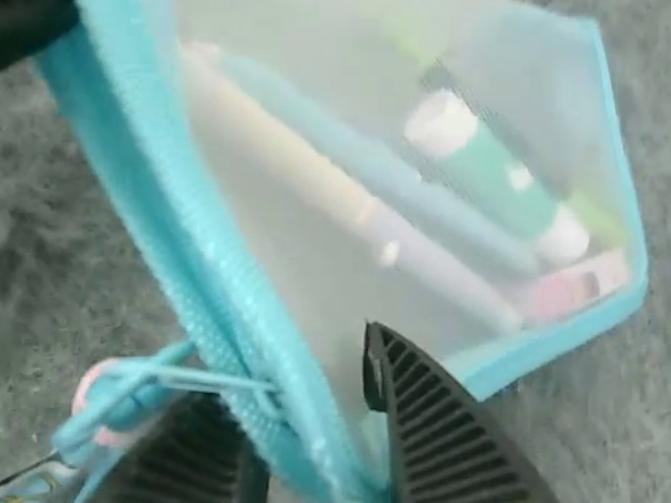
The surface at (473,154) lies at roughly 22.2 centimetres from the camera.
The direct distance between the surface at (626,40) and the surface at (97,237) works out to 26.9 centimetres.
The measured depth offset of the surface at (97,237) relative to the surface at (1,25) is 8.2 centimetres.
